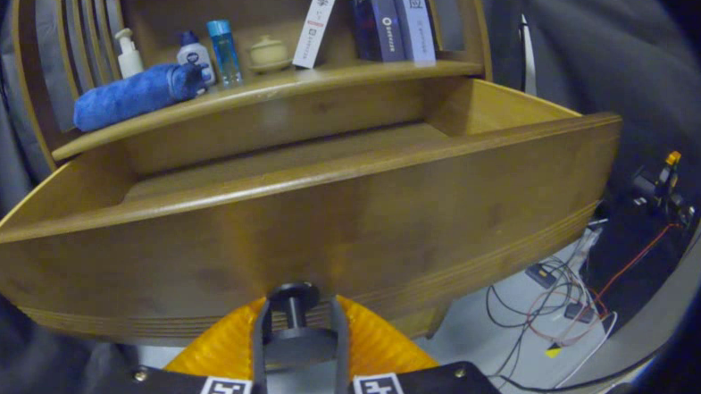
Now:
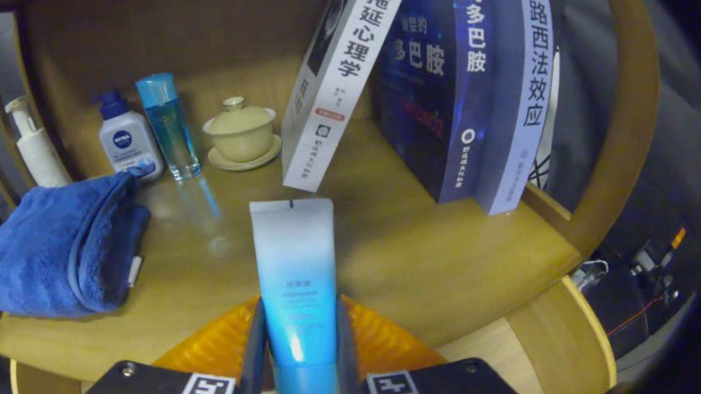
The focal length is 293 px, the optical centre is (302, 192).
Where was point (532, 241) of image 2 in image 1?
[442, 64]
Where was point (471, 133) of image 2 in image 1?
[388, 20]
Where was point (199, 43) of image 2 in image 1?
[242, 11]
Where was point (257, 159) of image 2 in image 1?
[276, 62]
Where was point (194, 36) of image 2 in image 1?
[239, 7]
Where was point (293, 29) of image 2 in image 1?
[299, 3]
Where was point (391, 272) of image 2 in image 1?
[347, 72]
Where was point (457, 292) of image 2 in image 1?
[384, 71]
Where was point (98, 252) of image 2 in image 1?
[185, 69]
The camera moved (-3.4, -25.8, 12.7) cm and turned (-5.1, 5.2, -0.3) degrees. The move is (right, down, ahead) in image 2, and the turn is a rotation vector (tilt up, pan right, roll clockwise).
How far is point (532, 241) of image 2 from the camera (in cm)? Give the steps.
In image 1: (442, 64)
Lens distortion: too large to triangulate
Depth ≈ 17.8 cm
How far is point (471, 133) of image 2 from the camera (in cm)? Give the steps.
In image 1: (388, 20)
Lens distortion: too large to triangulate
Depth ≈ 19.2 cm
